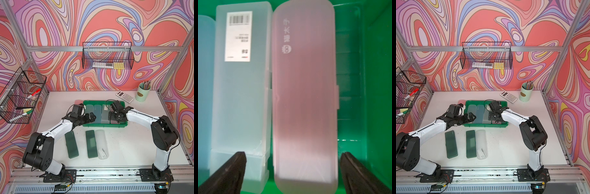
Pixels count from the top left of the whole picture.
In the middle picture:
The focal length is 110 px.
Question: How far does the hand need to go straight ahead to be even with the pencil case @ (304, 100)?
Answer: Roughly 0.050 m

